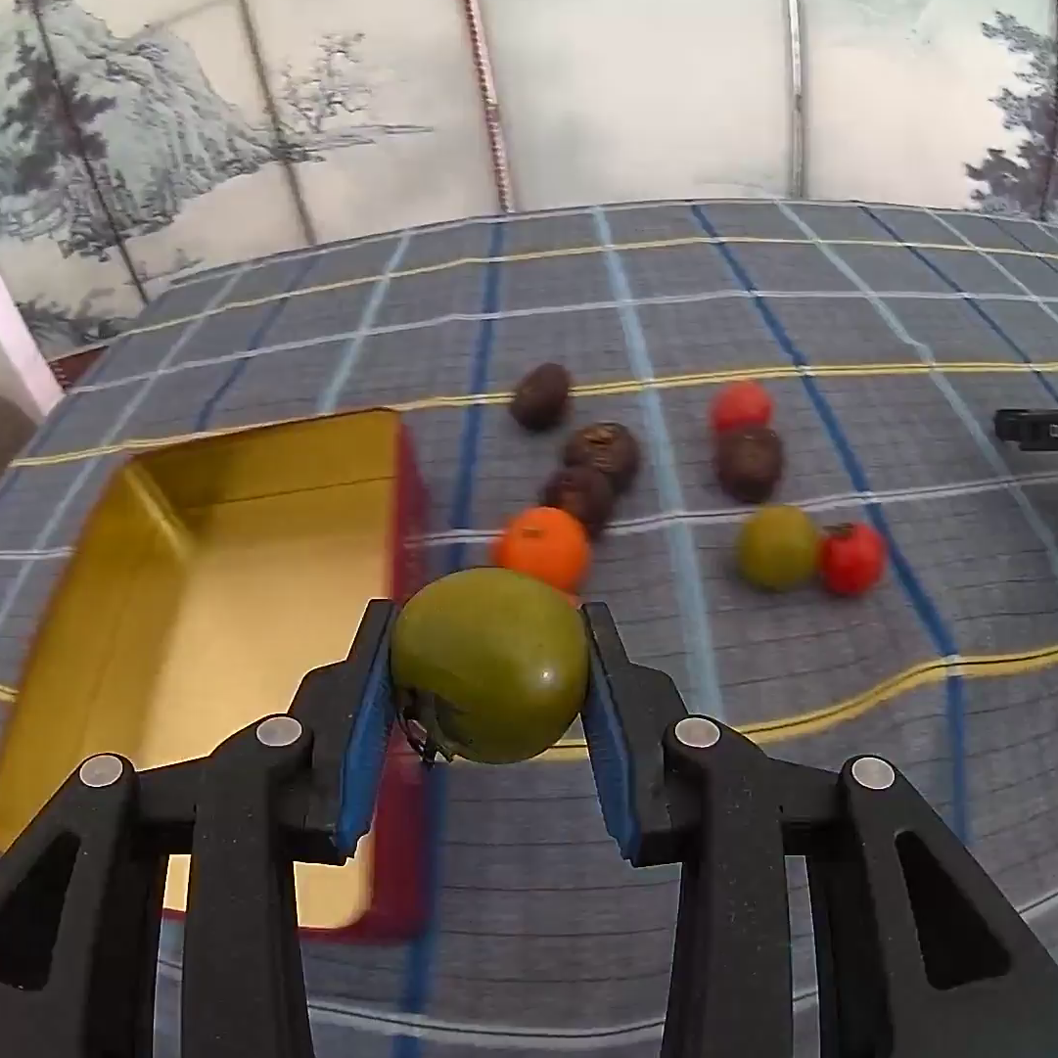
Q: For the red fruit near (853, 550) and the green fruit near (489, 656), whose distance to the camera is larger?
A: The red fruit.
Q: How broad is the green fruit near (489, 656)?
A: 1.3 inches.
